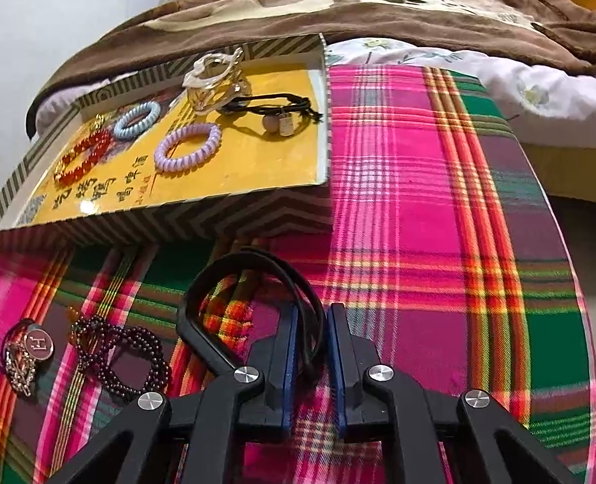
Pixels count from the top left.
* **camera-to-pixel 550,363 distance:** 9.7 cm
* **3D dist pixel 550,363 to pixel 224,410:** 13.4 cm
* **range pixel 508,52 to pixel 443,56:** 20.0 cm
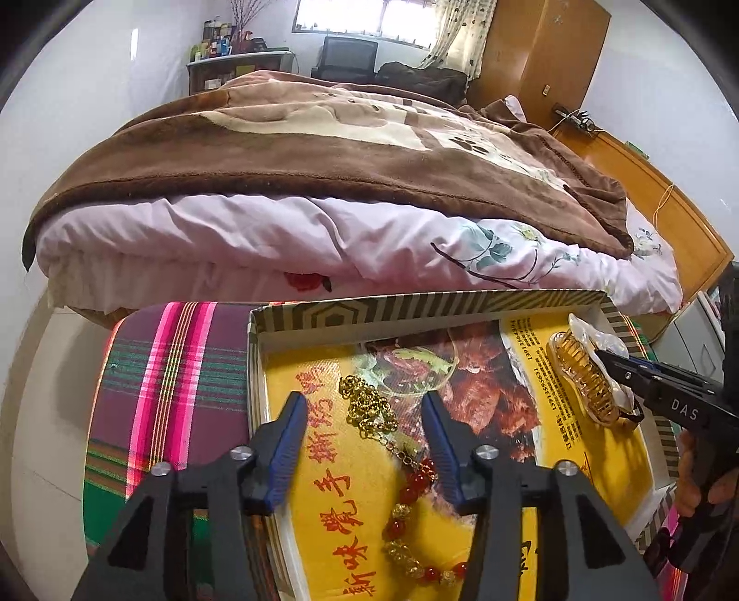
* **camera-to-pixel 252,375 distance:** 12.1 cm
* **3D dist pixel 252,375 to pixel 551,231:** 60.6 cm
* **range pixel 559,334 to pixel 409,346:** 12.9 cm
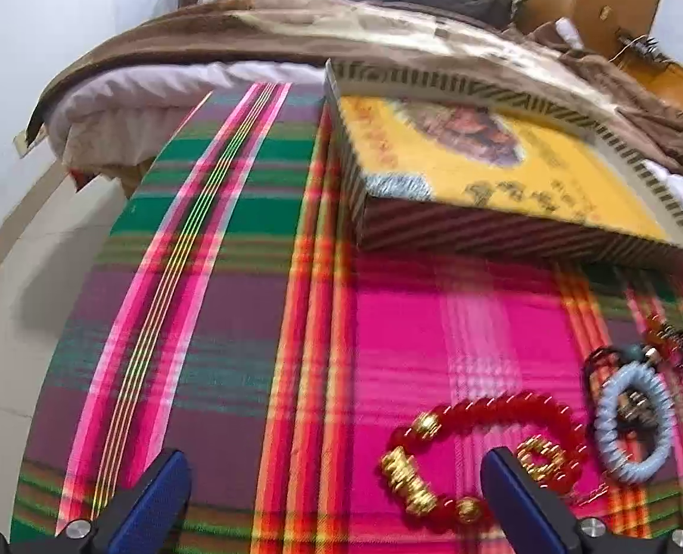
* **camera-to-pixel 509,182 distance:** 24.0 cm
* **3D dist pixel 26,276 to pixel 270,545:** 116.4 cm
* **range pixel 614,537 to pixel 376,238:** 15.2 cm
